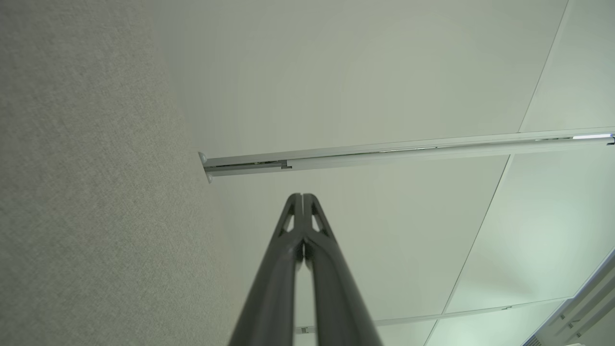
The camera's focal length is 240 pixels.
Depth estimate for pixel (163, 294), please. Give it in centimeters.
26.2 cm

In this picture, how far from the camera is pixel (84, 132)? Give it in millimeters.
187 mm

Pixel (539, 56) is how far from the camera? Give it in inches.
19.1 in

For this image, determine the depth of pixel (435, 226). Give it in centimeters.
74.2 cm

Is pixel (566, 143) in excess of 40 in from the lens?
Nope

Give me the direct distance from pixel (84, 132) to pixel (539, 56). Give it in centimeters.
79.7 cm

